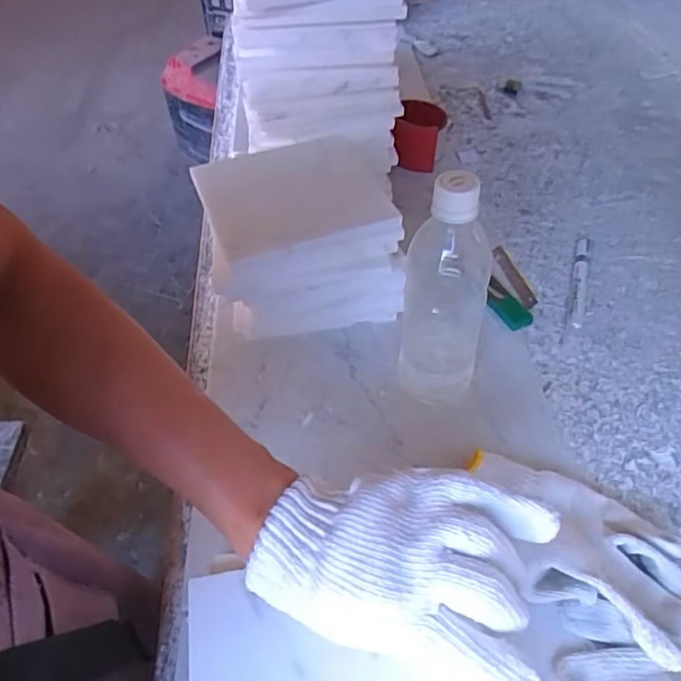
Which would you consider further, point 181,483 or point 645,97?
point 645,97

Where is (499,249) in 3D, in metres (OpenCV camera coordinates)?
(0.182, -0.104, 0.674)

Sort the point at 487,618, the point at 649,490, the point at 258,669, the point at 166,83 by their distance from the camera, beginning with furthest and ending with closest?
the point at 166,83 → the point at 649,490 → the point at 258,669 → the point at 487,618

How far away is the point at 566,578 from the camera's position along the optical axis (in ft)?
1.29

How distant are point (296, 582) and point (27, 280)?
0.673ft

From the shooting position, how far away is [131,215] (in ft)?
6.90

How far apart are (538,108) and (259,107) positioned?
51.3 centimetres

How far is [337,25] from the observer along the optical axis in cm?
53.3

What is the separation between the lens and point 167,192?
2.13 meters

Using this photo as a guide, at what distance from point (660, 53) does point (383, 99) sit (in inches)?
27.12

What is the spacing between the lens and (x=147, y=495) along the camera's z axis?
1.32 metres

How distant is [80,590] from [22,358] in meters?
0.18

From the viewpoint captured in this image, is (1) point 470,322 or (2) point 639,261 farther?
(2) point 639,261

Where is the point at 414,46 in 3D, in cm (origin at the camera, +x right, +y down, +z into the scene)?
(13.1, -52.1, 104.3)

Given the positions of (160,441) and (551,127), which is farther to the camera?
(551,127)

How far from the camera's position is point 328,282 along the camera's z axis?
1.684 ft

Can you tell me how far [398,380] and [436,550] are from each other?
26.6 cm

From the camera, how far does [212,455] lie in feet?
1.02

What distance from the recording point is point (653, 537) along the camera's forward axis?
0.42m

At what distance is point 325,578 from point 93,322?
0.589 ft

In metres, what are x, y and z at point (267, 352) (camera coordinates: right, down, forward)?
(-0.069, 0.011, 0.559)

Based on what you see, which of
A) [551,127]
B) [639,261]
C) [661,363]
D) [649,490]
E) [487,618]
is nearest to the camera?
[487,618]

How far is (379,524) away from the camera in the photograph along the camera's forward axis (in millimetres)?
281
